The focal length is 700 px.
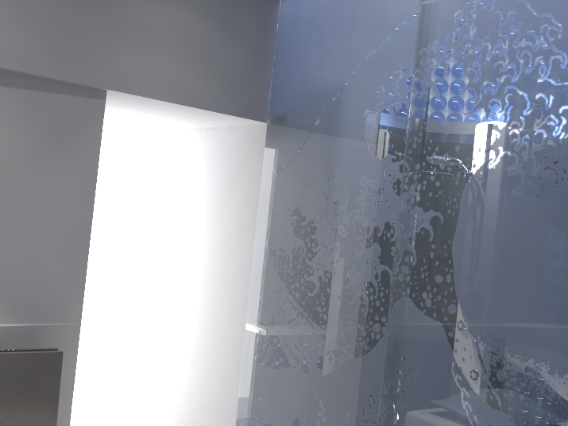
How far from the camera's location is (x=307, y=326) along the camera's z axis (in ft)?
11.3

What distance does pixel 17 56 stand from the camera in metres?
2.94

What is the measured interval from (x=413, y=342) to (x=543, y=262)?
0.65m

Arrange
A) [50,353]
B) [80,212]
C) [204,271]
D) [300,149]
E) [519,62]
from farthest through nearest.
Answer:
[204,271] → [300,149] → [80,212] → [50,353] → [519,62]

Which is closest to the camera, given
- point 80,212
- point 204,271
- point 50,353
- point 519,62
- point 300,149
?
point 519,62

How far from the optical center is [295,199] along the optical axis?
3.58 m

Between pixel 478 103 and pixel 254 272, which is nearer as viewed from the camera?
pixel 478 103

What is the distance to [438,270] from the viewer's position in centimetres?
283

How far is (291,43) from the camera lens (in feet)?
12.2

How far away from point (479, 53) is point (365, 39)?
0.68 meters

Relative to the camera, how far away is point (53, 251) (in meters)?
3.14

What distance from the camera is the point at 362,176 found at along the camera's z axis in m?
3.23

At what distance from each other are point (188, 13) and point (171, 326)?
1.99 metres

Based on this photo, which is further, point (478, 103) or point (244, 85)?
point (244, 85)

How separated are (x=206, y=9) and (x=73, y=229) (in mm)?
1302

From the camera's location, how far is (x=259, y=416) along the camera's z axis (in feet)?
12.0

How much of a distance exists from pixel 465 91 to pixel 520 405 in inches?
46.7

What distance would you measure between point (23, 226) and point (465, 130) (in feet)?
6.28

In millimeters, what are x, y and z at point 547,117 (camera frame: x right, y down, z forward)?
(919, -335, 2520)

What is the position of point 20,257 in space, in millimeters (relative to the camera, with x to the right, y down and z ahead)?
(-1165, 199, 3049)

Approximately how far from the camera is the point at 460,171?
2.79m

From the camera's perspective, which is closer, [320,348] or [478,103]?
[478,103]

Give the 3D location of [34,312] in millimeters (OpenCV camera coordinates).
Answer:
(-1118, 448, 3104)
